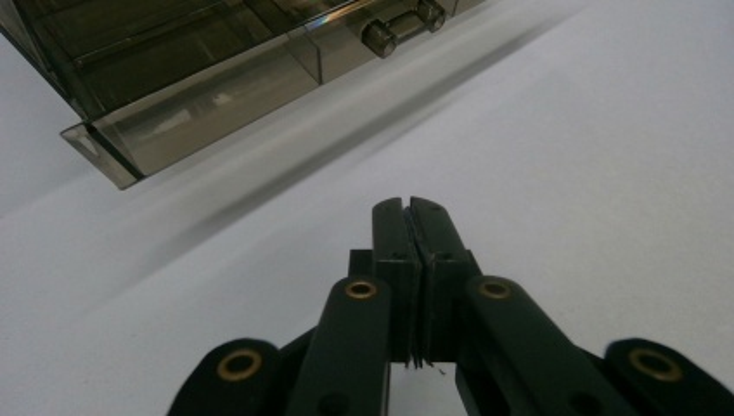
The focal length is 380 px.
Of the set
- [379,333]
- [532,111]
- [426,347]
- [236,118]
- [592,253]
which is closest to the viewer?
[379,333]

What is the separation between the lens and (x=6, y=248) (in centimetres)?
14.8

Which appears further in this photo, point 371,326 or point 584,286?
point 584,286

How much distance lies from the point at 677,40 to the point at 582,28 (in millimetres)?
54

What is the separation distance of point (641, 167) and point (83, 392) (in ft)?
0.794

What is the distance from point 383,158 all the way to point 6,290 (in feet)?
0.513

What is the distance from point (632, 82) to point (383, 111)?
137 mm

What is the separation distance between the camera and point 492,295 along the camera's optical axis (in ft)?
0.230

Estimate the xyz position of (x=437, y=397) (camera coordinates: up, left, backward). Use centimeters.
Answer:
(-6.4, -2.4, -12.7)

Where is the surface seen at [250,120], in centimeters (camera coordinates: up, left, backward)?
(3.2, 4.2, -13.5)

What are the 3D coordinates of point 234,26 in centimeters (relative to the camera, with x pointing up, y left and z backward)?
(8.2, 6.0, -17.0)

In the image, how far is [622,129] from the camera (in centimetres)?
18.5

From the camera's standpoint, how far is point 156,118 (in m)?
0.109

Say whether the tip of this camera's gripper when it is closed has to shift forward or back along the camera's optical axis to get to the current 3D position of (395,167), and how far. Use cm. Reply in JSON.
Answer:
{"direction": "forward", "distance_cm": 5.8}

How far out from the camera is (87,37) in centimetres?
14.2

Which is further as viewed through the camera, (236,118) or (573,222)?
(573,222)

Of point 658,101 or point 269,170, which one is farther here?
point 658,101

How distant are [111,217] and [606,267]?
0.670 feet

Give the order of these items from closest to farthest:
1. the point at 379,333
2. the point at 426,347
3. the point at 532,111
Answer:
the point at 379,333, the point at 426,347, the point at 532,111

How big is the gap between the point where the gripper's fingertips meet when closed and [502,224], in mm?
65

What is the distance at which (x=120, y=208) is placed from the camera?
0.158m

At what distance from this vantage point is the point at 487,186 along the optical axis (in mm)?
167

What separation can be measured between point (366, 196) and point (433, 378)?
0.249ft

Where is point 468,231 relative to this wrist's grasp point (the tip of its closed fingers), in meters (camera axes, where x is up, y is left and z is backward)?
(-0.002, -0.032, -0.043)

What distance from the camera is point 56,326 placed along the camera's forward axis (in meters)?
0.135

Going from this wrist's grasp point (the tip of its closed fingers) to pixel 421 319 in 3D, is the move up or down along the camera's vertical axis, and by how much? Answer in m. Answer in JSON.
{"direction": "down", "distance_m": 0.017}

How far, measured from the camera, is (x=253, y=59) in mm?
115
